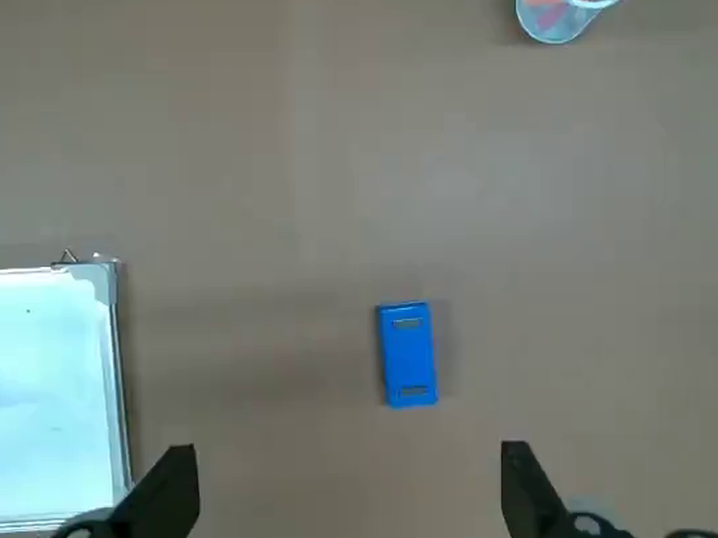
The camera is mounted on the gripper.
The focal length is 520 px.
**Compute the depth of the blue eraser @ [402, 322] in camera coordinates. Give it in mm. No need to be exact.**
around 534 mm

**Gripper aimed at the blue eraser @ [402, 322], within 30 mm?**
no

